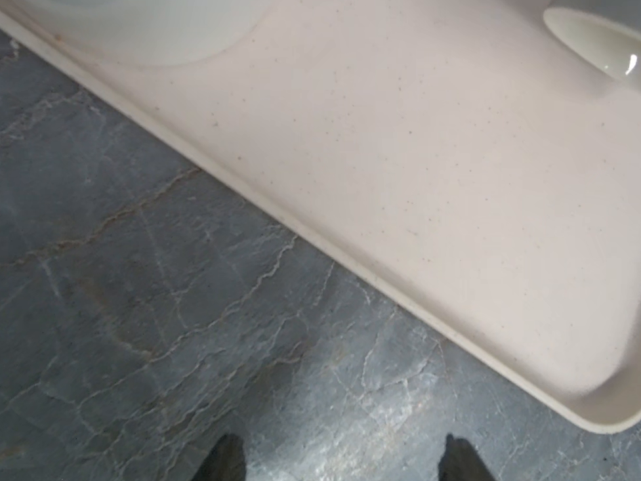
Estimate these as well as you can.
jaws-to-tray seen at x=401, y=119 translation: right by 2 cm; up by 5 cm; forward by 8 cm
